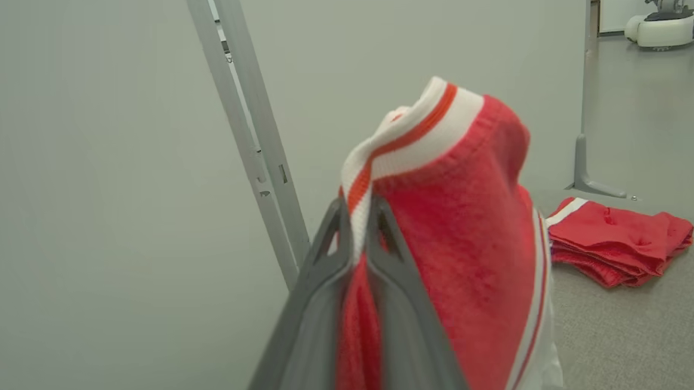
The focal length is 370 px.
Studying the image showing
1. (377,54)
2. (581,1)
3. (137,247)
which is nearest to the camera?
(137,247)

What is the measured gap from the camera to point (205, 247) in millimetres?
595

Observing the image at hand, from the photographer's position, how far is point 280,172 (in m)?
0.661

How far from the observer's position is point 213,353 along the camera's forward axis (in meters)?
0.645

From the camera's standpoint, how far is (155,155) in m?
0.519

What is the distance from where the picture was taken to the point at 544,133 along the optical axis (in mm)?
1253

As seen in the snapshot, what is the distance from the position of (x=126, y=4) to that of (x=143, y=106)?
5.14 inches

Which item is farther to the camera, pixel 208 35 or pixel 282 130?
pixel 282 130

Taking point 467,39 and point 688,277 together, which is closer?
point 688,277

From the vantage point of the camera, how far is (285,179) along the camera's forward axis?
67.2cm

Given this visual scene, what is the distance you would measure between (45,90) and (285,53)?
1.120 ft

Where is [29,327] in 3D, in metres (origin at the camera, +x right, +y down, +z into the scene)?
(-0.412, 0.173, 0.462)

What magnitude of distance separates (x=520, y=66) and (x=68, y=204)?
3.737 feet

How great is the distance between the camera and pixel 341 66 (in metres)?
0.694

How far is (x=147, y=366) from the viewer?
573 mm

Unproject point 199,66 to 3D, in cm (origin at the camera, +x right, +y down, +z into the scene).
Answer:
(-21.7, -19.0, 53.3)

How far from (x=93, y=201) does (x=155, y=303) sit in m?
0.183

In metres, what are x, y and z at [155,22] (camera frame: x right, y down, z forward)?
(-0.258, -0.234, 0.484)

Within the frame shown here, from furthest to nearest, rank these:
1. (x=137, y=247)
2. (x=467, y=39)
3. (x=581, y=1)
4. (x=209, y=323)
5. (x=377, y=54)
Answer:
(x=581, y=1)
(x=467, y=39)
(x=377, y=54)
(x=209, y=323)
(x=137, y=247)

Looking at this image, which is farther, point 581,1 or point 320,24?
point 581,1

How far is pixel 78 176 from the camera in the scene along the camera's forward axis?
0.465 meters

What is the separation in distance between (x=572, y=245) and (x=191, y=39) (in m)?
0.597

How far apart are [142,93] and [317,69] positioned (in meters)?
0.295
